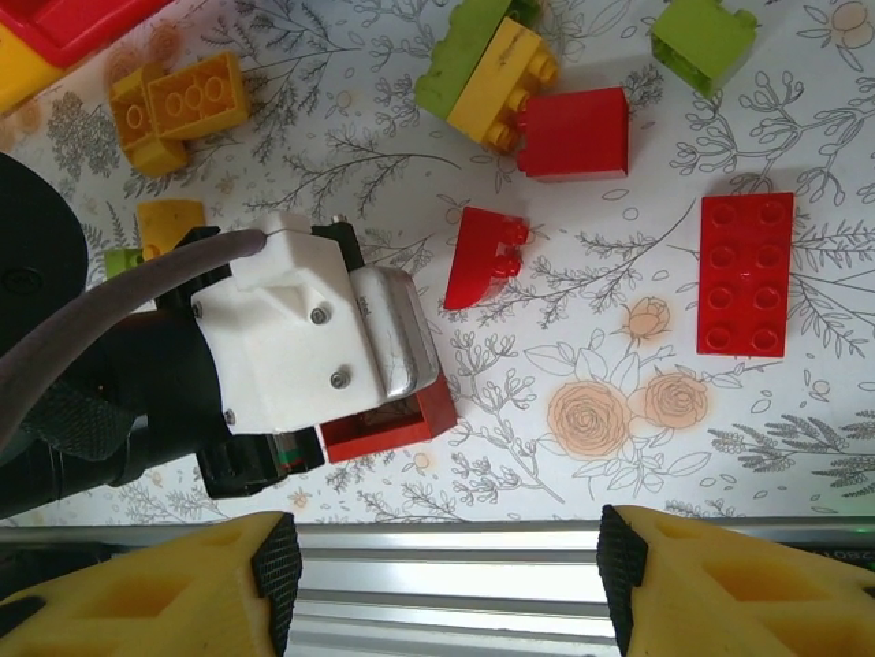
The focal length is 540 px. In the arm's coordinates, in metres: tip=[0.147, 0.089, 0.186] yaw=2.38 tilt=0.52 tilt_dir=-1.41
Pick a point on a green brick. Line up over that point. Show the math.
Green brick: at (703, 41)
Spot straight below the gripper: (597, 355)
Error right in the image ≈ 0.039 m
Error up in the image ≈ 0.124 m
Image right, in the arm's axes = (cos(yaw), sin(yaw)) = (cos(2.38), sin(2.38)) = (-0.724, 0.690)
Image up, in the arm's axes = (-sin(yaw), cos(yaw)) = (-0.690, -0.724)
Move = error right × image right + error up × image up = 0.039 × (-0.724, 0.690) + 0.124 × (-0.690, -0.724) = (-0.114, -0.063) m
Target = tip + move = (0.147, 0.089) + (-0.114, -0.063) = (0.033, 0.026) m
Length of the move = √((-0.114)² + (-0.063)²) = 0.130 m
Already lined up (within 0.02 m)? 0.130 ≥ 0.02, so no
